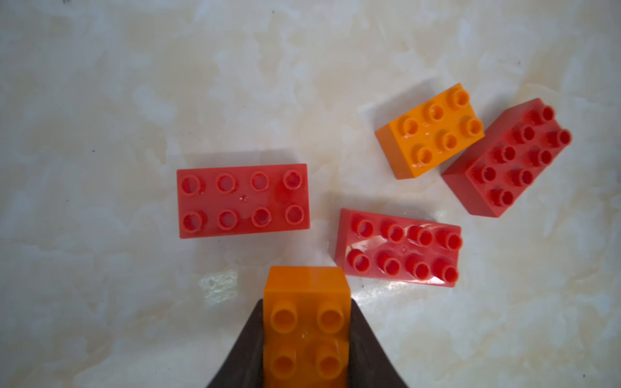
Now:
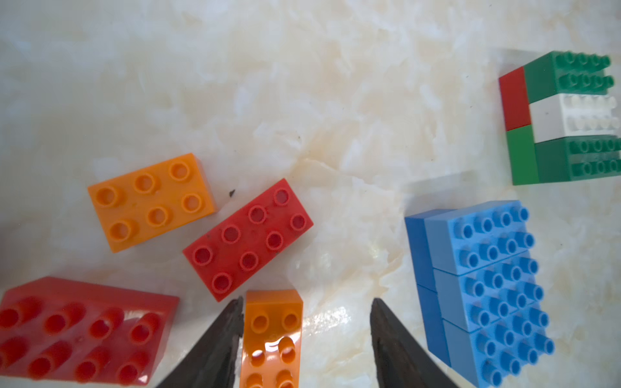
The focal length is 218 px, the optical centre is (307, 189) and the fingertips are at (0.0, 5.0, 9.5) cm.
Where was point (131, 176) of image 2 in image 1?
[425, 108]
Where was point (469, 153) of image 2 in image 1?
out of view
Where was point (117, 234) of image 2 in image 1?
[419, 160]
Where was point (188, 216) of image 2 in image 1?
[467, 139]
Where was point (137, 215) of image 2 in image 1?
[430, 142]
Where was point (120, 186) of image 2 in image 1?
[417, 117]
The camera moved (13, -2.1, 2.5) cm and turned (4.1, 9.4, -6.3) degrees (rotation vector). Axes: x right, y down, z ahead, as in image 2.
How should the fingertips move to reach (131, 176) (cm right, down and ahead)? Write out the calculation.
Match in image 1: (425, 108)
Lens distortion: small
Corrected for the turn = (425, 108) rotated by (-4.1, -9.4, 6.3) degrees = (387, 141)
Shift in x = 387 - 131 = 256 px
Pixels from centre = 387 - 307 = 80 px
Depth = (focal length * move right - pixels from centre * move ahead) / shift = (218 * 13 - 80 * 2.5) / 256 = (2834 - 200) / 256 = 2634 / 256 = 10.3 cm
Right of the camera = (x - centre x) * depth / focal length = (131 - 307) * 10.3 / 218 = -8.3 cm
Down from the camera = (y - centre y) * depth / focal length = (176 - 189) * 10.3 / 218 = -0.6 cm
From the fingertips = (right, down, depth) - fingertips = (-8.3, -0.6, 10.3) - (0.0, 5.0, 9.5) = (-8.3, -5.6, 0.8) cm
Would closing now pinch that exact spot? no
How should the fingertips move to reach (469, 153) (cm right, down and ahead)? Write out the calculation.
Match in image 1: out of view, so can't triangulate
Depth ~ 18.6 cm
Right of the camera ~ 13.8 cm
Down from the camera ~ -2.9 cm
From the fingertips = (right, down, depth) - fingertips = (13.8, -2.9, 18.6) - (0.0, 5.0, 9.5) = (13.8, -7.9, 9.1) cm
Would closing now pinch that exact spot? no
